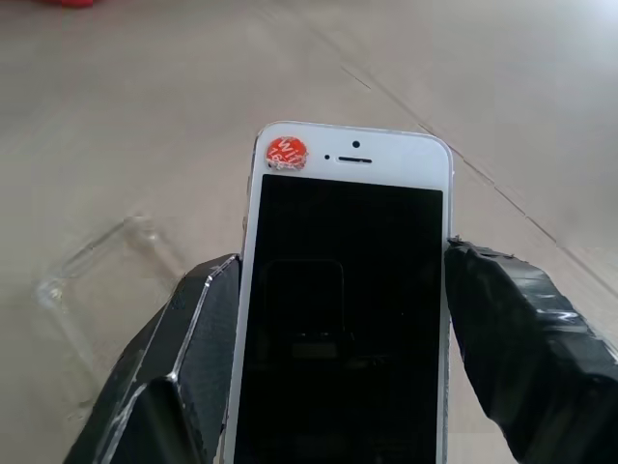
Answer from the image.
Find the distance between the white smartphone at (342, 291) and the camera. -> 0.100m
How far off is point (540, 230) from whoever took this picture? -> 0.171m
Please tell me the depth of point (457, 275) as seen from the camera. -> 0.093m
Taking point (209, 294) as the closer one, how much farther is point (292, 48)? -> 0.151m
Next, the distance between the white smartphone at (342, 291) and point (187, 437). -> 0.052m
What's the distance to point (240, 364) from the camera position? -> 0.094m
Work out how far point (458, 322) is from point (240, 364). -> 0.054m
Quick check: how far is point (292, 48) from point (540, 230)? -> 0.167m
